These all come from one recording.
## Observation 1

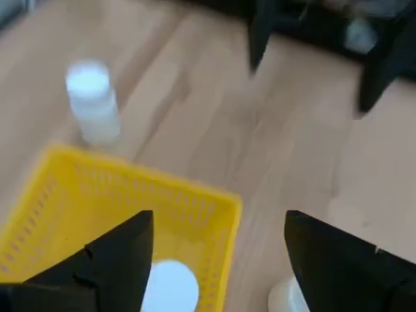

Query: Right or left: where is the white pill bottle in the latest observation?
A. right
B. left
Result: B
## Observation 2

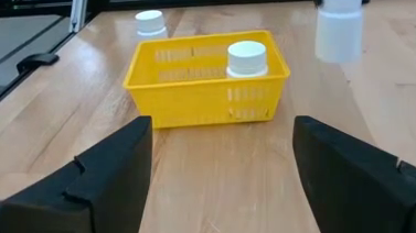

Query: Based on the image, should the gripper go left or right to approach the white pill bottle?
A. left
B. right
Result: B
